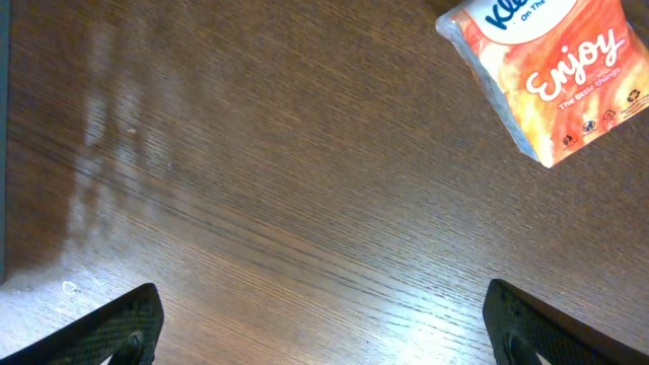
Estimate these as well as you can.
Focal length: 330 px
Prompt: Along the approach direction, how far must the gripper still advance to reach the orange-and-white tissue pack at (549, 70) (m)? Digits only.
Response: 0.053

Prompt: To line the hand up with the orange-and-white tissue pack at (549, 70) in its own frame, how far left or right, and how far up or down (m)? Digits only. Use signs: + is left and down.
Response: [-0.082, -0.057]

